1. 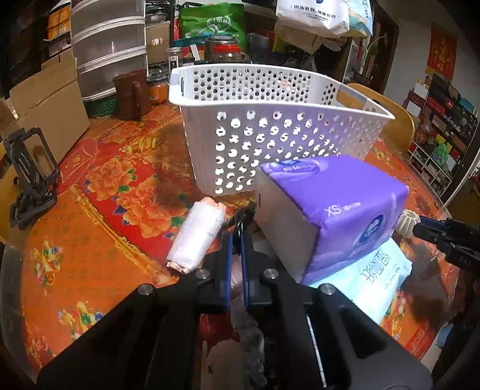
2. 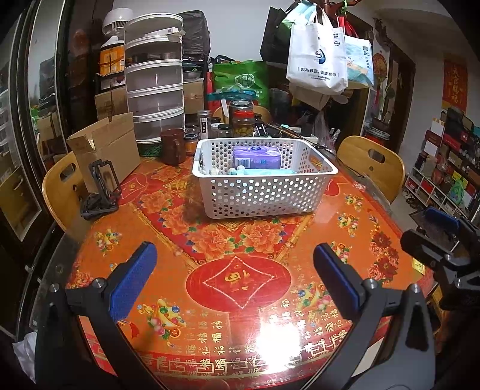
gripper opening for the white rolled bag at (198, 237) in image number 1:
3.5 cm
